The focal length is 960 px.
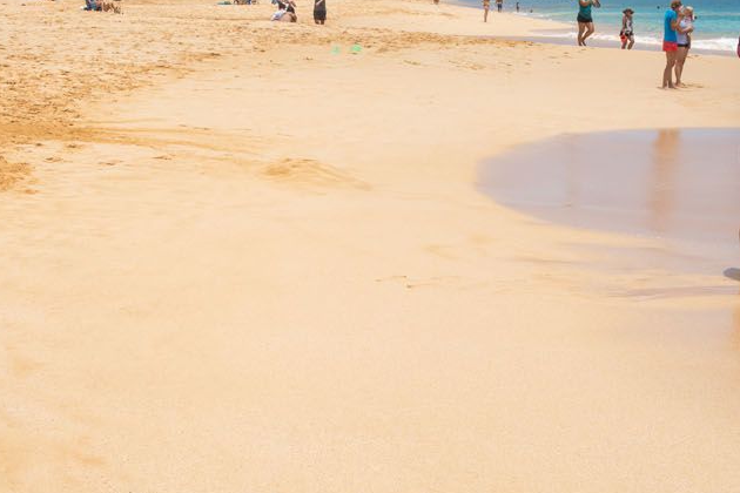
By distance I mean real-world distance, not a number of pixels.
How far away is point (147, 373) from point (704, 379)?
2.77m

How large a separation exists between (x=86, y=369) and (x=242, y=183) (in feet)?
15.0

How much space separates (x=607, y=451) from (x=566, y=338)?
134 centimetres

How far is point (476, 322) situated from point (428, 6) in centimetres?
4780

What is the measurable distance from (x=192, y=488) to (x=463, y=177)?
22.6 feet

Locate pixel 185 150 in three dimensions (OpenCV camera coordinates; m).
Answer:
(-2.05, -1.07, 10.80)

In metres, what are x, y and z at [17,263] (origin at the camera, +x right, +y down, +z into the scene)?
(-2.33, 0.11, 6.54)

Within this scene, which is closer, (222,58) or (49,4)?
(222,58)

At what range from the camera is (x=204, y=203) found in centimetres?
839

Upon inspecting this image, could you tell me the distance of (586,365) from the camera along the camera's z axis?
4924 mm

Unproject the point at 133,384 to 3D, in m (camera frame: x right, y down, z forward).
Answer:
(-1.13, 0.66, 4.69)

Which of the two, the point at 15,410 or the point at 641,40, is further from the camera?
the point at 641,40

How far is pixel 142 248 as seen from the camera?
22.9 ft

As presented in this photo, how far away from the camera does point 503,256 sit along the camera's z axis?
23.1 feet

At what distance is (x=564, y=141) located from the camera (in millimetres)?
12544

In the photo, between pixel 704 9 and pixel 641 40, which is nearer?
pixel 641 40

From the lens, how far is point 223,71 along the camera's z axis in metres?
18.1

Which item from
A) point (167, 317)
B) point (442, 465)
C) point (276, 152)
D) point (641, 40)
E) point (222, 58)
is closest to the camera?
point (442, 465)

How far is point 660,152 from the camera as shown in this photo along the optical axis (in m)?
11.9

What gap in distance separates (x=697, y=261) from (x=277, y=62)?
13.9m

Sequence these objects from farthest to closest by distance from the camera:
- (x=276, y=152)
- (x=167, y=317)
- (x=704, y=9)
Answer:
(x=704, y=9), (x=276, y=152), (x=167, y=317)

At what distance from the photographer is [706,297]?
6.08 m

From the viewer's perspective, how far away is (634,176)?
1036 cm
